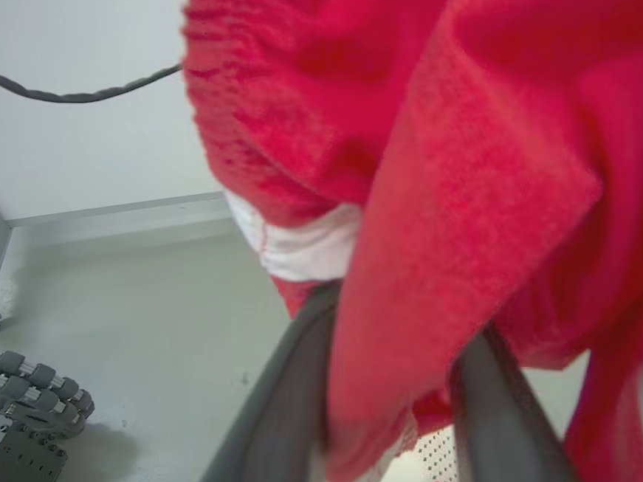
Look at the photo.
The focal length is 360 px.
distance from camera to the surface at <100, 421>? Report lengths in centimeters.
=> Approx. 54.9 cm
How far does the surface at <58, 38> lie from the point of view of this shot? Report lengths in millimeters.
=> Approx. 556 mm
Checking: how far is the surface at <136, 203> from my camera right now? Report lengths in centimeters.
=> Approx. 78.6 cm
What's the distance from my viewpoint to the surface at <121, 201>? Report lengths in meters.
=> Approx. 0.773 m
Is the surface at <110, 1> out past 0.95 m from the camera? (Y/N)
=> N
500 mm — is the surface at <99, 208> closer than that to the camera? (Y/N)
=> N
